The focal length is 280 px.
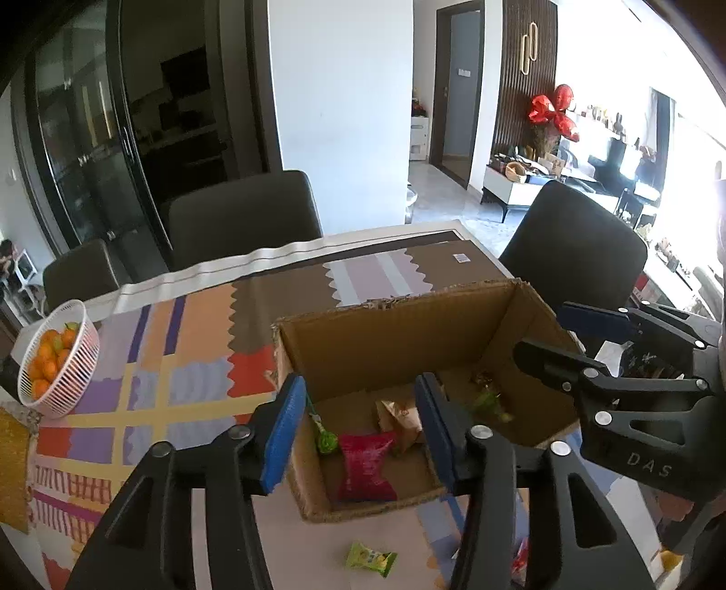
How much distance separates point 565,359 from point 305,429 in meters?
0.19

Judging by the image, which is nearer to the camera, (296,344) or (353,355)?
(296,344)

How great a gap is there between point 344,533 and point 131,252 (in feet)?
5.84

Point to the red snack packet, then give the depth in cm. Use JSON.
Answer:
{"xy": [365, 468], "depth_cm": 23.0}

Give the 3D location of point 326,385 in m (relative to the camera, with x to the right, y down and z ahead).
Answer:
(-0.034, 0.078, 0.275)

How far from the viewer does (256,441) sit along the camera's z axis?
2.93 inches

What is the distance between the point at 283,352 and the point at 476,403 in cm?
21.9

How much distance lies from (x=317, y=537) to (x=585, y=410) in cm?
26.0

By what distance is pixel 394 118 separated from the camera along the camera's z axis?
40.04 inches

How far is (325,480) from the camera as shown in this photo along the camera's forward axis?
237 millimetres

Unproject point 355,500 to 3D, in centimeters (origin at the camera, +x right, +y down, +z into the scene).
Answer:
(-0.4, 18.3, 22.1)

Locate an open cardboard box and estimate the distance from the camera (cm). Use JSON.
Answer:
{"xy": [409, 327], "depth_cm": 23.7}

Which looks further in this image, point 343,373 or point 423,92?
point 423,92

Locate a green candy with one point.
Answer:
(371, 558)

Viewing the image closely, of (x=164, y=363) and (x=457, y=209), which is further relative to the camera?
(x=457, y=209)

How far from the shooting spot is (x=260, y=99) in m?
0.82

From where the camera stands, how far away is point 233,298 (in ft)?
1.43

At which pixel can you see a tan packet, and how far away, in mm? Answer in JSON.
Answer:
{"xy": [399, 420], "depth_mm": 255}

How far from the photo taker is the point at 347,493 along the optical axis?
0.22 m

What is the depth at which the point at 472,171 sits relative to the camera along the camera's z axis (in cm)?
228.8

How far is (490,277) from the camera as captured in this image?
0.46 metres

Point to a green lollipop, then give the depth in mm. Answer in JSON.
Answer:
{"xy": [326, 439], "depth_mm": 249}
